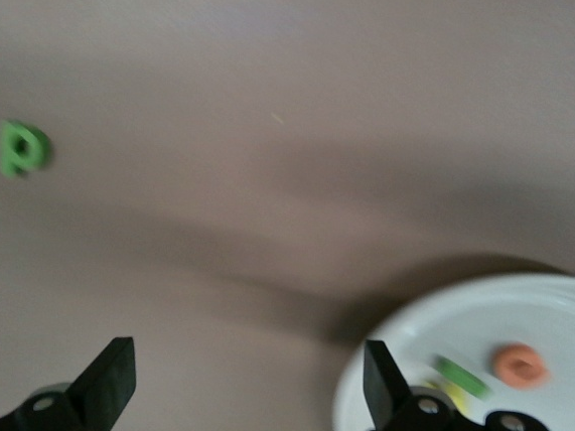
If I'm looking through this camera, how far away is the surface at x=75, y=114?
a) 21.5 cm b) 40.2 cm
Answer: a) 21.5 cm
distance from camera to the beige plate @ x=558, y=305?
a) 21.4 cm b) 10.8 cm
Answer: a) 21.4 cm
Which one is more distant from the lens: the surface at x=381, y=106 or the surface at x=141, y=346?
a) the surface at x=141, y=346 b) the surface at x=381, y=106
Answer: a) the surface at x=141, y=346
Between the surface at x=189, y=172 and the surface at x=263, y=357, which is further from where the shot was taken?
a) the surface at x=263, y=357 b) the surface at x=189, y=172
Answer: a) the surface at x=263, y=357
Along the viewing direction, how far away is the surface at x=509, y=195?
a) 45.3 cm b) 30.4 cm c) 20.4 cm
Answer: c) 20.4 cm
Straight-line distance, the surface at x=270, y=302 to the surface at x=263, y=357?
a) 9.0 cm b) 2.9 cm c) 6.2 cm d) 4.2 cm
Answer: d) 4.2 cm
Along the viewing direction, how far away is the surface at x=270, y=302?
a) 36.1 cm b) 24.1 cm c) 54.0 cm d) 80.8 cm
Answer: b) 24.1 cm
